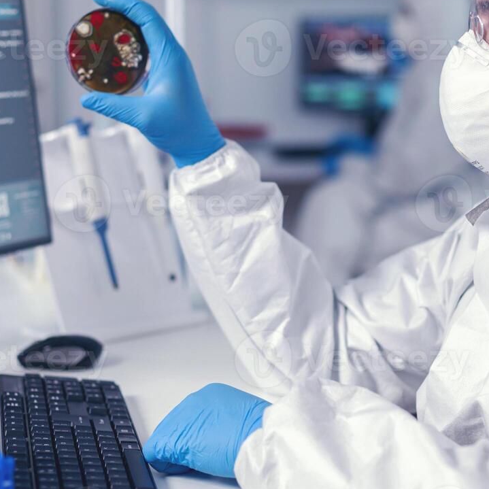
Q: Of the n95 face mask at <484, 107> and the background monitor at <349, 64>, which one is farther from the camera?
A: the background monitor
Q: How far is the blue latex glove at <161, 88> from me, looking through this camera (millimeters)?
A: 1399mm
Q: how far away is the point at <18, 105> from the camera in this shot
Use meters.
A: 1.479m
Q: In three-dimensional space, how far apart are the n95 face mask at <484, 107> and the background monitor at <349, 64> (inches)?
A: 106.0in
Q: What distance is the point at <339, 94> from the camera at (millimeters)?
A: 3963mm
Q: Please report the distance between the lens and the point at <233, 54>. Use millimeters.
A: 3956mm
